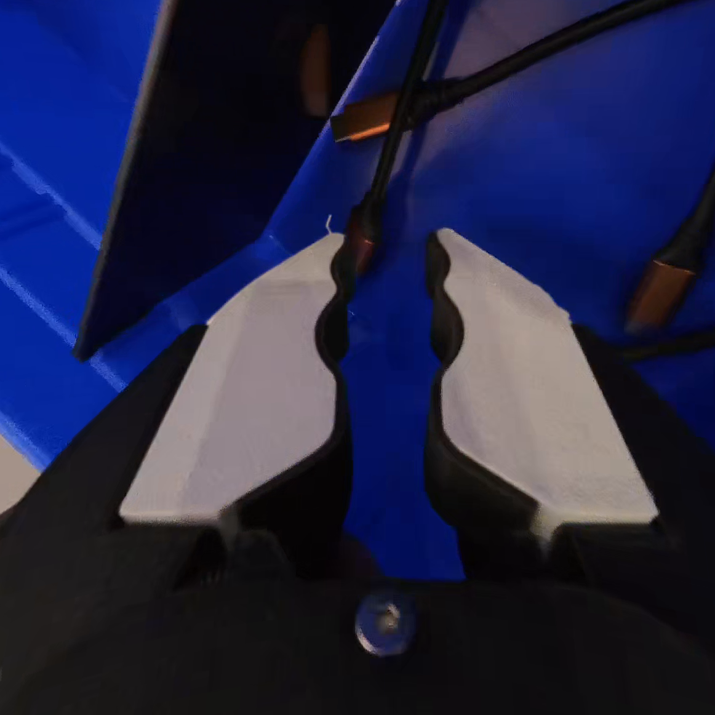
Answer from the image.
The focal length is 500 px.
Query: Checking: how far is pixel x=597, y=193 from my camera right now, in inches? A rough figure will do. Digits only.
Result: 5
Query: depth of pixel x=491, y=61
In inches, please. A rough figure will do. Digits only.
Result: 4
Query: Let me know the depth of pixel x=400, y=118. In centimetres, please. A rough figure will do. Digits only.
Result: 12
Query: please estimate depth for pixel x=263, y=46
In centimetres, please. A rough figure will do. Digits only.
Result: 9
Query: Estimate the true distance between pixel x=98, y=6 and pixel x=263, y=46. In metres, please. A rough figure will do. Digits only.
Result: 0.12
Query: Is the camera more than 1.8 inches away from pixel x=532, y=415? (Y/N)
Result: Y
